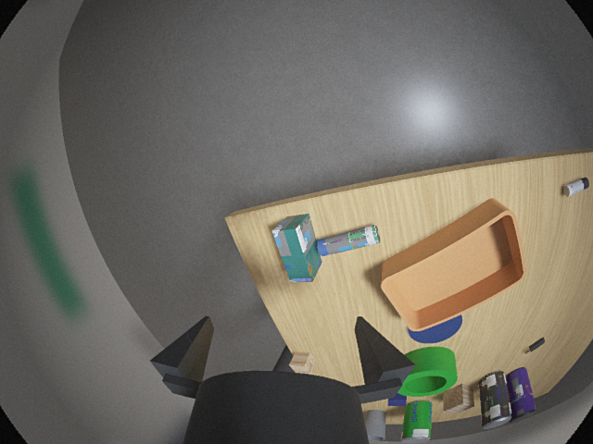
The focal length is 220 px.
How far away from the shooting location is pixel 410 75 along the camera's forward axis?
23.93 inches

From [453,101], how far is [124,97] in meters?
2.136

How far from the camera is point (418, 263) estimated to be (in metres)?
0.190

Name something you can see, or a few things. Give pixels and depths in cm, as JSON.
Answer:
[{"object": "box", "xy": [298, 248], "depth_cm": 22.7}, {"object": "block", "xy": [303, 363], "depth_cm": 35.5}, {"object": "coaster", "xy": [437, 331], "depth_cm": 25.0}, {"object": "battery", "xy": [348, 240], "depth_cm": 22.8}, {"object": "cube", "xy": [397, 400], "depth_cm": 30.5}, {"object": "tray", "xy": [457, 267], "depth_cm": 20.8}]

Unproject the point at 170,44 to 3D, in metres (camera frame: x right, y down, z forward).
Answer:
(-0.783, -1.098, 0.858)

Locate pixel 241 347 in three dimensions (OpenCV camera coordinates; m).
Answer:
(-0.549, 1.250, 1.865)

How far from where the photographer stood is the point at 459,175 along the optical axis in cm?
17.4

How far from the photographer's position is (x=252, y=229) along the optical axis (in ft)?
0.972

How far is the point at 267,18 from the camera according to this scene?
0.668 meters

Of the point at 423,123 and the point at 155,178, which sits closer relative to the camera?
the point at 423,123

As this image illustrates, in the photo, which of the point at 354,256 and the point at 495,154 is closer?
the point at 354,256

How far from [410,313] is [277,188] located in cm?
85.3

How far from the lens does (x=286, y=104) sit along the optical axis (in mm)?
830

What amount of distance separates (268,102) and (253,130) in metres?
0.153

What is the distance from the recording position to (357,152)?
32.12 inches

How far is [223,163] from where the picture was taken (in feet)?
3.486

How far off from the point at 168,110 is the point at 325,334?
1.416 m

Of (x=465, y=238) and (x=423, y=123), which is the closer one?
(x=465, y=238)
